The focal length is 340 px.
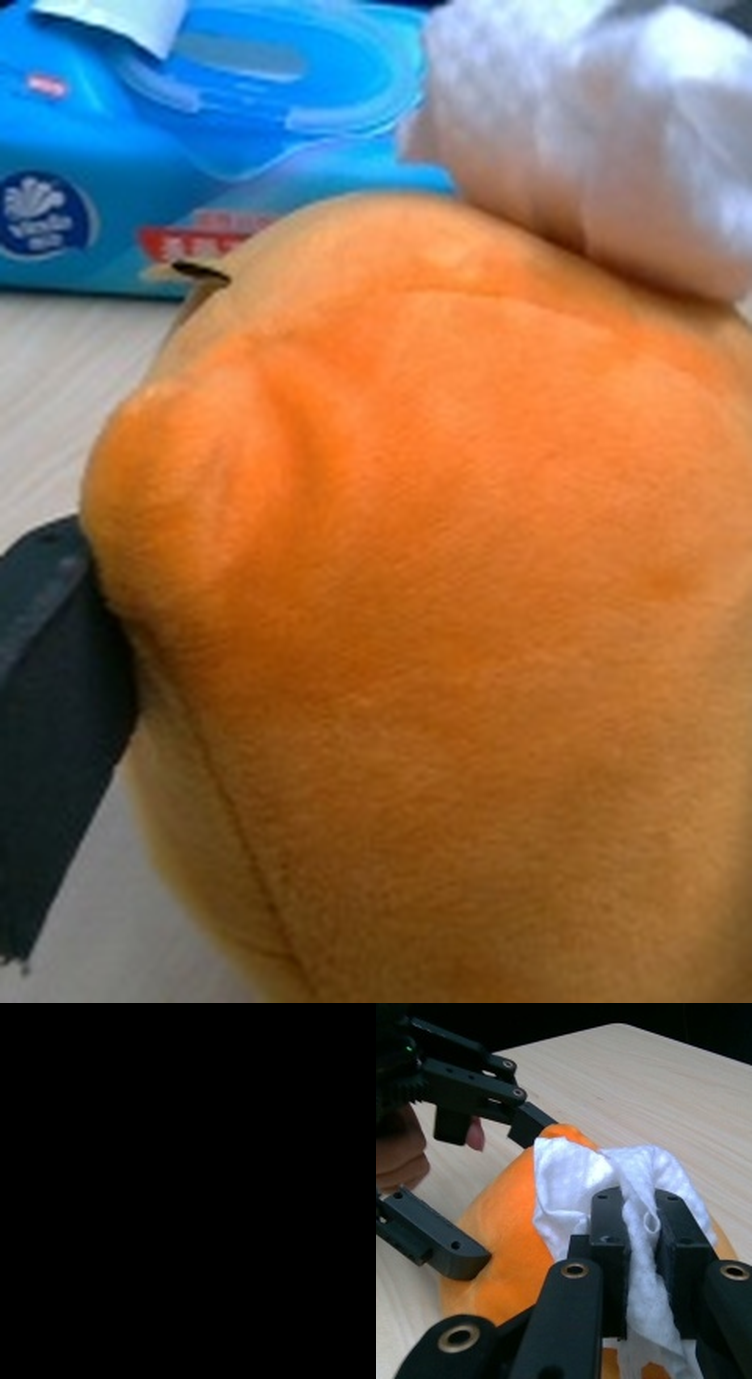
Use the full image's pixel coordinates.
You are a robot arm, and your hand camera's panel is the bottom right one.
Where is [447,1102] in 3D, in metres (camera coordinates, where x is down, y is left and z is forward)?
(-0.046, 0.060, 0.183)

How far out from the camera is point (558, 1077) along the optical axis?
1.575ft

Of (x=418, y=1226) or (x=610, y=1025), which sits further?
(x=610, y=1025)

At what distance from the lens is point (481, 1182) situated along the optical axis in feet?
1.038

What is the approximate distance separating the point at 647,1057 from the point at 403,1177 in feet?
1.461

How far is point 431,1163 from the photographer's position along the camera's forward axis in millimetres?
341

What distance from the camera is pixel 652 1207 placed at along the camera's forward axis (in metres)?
0.094

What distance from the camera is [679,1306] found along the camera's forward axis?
76mm

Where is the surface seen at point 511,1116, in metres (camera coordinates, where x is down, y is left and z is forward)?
(-0.041, 0.028, 0.191)

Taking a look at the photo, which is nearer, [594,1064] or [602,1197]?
[602,1197]

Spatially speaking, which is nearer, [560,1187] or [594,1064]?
[560,1187]

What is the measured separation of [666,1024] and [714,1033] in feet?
0.842

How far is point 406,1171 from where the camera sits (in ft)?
0.670

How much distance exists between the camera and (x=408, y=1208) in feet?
0.434

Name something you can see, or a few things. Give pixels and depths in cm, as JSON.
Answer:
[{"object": "white wipe", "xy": [636, 1207], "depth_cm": 9.5}]

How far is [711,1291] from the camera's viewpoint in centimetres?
6.3
